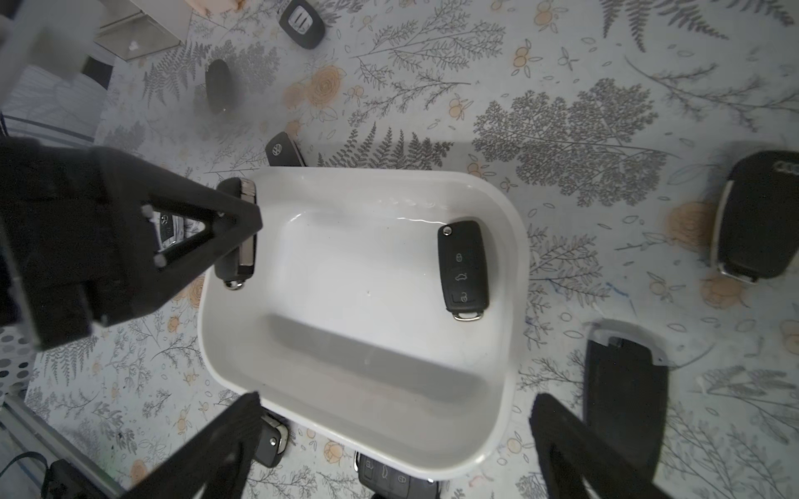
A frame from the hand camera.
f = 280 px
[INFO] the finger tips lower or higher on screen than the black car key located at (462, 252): lower
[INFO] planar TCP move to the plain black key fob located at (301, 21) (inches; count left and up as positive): (4.3, 6.4)
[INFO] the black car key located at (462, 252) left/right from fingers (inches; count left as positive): -1.9
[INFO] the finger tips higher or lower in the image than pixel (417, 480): higher
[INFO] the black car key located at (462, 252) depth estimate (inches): 8.1
